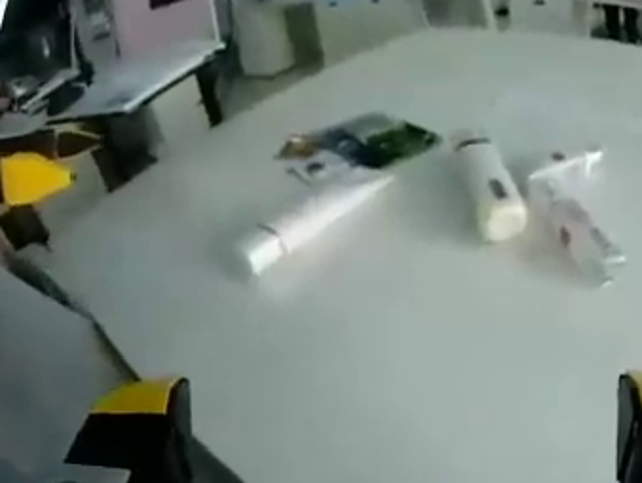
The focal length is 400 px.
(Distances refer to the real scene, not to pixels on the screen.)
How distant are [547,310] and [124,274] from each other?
412 mm

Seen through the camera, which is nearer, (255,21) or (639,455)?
(639,455)

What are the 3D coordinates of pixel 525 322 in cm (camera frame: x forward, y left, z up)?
(25.1, -13.9, -5.9)

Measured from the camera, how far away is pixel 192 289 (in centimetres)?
36.6

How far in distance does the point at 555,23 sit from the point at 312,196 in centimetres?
229.1

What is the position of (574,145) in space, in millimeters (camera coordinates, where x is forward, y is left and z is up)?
(409, -304, 115)

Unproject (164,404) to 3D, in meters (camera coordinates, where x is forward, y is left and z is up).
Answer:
(0.093, 0.042, -0.042)

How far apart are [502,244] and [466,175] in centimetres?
8.0

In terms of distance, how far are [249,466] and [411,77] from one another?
2.327 ft

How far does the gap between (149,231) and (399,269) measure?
1.038 feet

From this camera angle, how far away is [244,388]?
0.882 ft

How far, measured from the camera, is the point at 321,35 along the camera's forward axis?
300.9cm

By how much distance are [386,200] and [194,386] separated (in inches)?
10.06

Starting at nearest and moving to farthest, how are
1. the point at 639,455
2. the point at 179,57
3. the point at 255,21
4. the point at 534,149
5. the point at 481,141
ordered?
1. the point at 639,455
2. the point at 481,141
3. the point at 534,149
4. the point at 179,57
5. the point at 255,21

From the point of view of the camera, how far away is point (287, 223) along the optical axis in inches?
14.32

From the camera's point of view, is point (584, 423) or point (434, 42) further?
point (434, 42)

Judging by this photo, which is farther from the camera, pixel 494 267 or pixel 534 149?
pixel 534 149

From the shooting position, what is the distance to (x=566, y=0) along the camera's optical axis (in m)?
1.677

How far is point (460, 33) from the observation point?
998 mm

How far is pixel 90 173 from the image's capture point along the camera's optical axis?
5.806ft

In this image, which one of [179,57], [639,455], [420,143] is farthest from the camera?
[179,57]

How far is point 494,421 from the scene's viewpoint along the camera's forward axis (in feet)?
0.670

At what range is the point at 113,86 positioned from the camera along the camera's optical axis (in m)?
0.644
